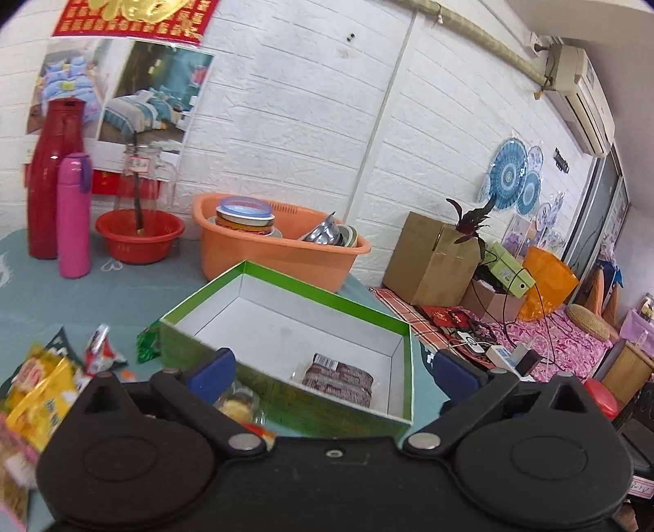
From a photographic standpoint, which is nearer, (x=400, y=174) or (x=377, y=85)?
(x=377, y=85)

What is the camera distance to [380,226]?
2.868 ft

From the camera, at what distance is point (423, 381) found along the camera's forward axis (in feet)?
1.44

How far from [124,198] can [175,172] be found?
0.12 metres

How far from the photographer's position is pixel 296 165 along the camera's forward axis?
0.67m

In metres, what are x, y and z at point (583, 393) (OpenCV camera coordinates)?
(0.076, 0.035, 0.065)

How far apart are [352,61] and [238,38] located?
0.910 ft

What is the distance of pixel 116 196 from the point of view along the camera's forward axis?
0.47 meters

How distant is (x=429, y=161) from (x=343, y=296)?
0.52m

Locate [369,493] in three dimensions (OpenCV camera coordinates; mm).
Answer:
(6, 39, 45)

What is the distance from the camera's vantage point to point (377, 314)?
448 millimetres

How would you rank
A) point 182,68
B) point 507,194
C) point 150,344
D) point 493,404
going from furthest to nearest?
point 507,194 > point 182,68 > point 150,344 > point 493,404

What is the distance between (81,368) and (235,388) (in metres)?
0.17

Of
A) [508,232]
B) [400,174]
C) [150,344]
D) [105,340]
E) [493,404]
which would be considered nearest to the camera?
[493,404]

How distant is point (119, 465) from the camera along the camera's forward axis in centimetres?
4.2

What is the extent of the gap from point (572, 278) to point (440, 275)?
73.8 cm

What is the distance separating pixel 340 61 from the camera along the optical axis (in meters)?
0.58

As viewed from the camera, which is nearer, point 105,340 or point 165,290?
point 105,340

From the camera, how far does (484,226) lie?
110.8 cm

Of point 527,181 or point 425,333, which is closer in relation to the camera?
point 425,333

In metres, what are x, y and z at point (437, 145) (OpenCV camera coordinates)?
(0.306, -0.404, 0.816)

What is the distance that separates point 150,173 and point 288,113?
0.33m

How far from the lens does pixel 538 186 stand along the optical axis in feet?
3.83
